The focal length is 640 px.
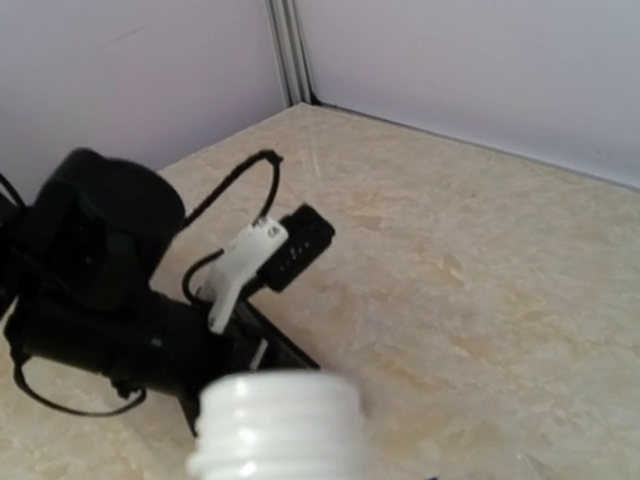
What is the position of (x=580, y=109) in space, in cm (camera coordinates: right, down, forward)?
(27.9, -13.8, 65.8)

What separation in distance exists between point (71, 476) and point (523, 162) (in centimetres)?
54.8

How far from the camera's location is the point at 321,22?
0.912 meters

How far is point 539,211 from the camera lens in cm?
60.8

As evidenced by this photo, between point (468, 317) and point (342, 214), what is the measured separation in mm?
212

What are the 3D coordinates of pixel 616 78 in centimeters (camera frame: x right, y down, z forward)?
(30.0, -16.0, 60.8)

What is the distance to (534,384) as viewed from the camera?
1.411ft

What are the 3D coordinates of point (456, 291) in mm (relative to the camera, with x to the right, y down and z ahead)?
(113, 42, 530)

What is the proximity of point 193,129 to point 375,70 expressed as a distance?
10.93 inches

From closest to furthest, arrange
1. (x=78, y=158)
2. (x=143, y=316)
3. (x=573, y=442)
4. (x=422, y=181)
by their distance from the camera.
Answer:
(x=78, y=158) < (x=143, y=316) < (x=573, y=442) < (x=422, y=181)

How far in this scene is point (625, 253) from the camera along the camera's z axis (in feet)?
1.745

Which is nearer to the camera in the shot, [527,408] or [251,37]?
[527,408]

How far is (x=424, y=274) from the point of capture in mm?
557

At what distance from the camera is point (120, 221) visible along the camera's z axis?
29.3cm

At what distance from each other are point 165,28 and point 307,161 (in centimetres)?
27.9

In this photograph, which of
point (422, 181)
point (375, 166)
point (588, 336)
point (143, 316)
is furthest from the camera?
point (375, 166)

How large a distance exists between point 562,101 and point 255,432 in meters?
0.668

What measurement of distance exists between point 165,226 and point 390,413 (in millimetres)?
214

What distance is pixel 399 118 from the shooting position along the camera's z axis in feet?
2.904

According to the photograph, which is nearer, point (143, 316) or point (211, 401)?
point (211, 401)

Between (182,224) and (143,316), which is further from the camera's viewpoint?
(143,316)

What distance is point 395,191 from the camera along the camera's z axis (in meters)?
0.690

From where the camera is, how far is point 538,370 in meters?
0.440
